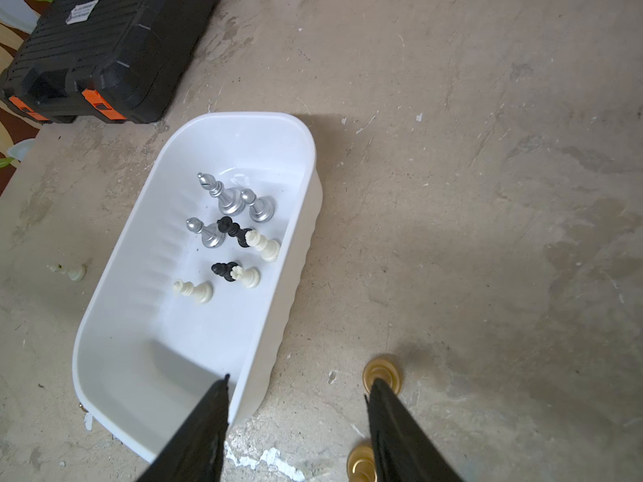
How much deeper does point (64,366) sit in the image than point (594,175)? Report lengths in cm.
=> The depth of point (64,366) minus the depth of point (594,175) comes out to 7.4 cm.
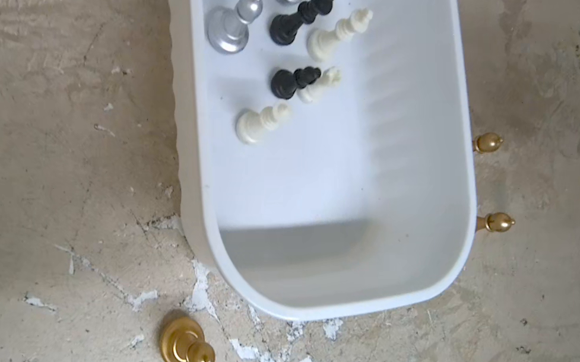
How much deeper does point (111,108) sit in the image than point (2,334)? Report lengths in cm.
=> The depth of point (111,108) minus the depth of point (2,334) comes out to 4.2 cm.
